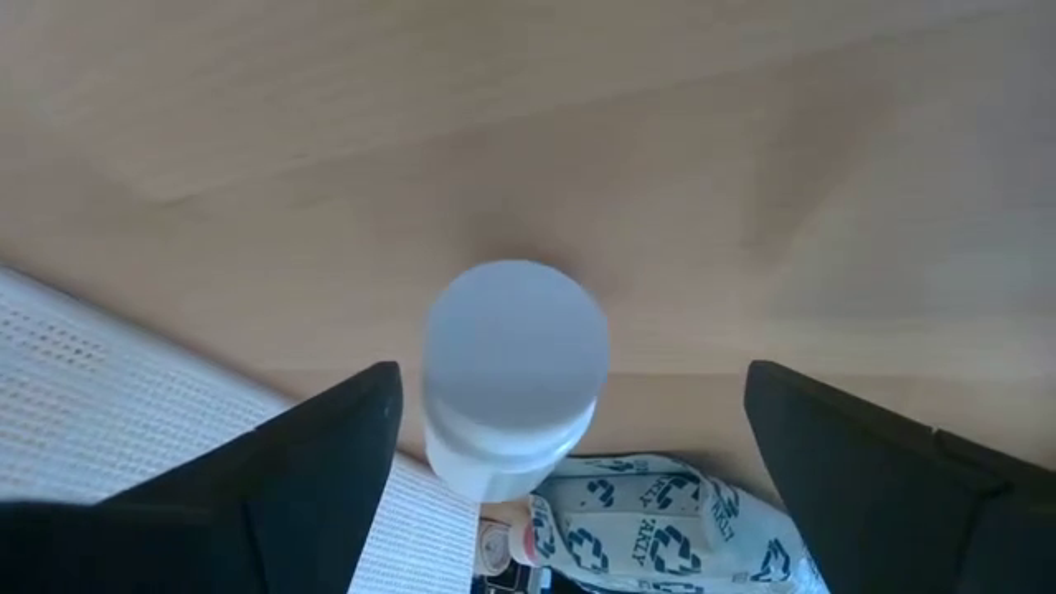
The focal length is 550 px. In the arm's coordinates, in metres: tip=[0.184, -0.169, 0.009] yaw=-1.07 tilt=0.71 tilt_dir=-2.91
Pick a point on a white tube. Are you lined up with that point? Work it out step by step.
White tube: pixel (515, 372)
Where the gripper would land if lowered straight down: (582, 391)
Offset right in the picture ≈ -0.013 m
Offset up in the picture ≈ 0.007 m
Picture right, in the arm's axes = (cos(yaw), sin(yaw)) = (cos(-1.07), sin(-1.07)) = (0.480, -0.877)
Picture up, in the arm's axes = (-sin(yaw), cos(yaw)) = (0.877, 0.480)
Move = offset right × picture right + offset up × picture up = -0.013 × (0.480, -0.877) + 0.007 × (0.877, 0.480) = (0.000, 0.015) m
Goal = tip + move = (0.184, -0.169) + (0.000, 0.015) = (0.184, -0.154) m
Length of the move = √(0.000² + 0.015²) = 0.015 m
Lined up (within 0.02 m)? 0.015 < 0.02, so yes
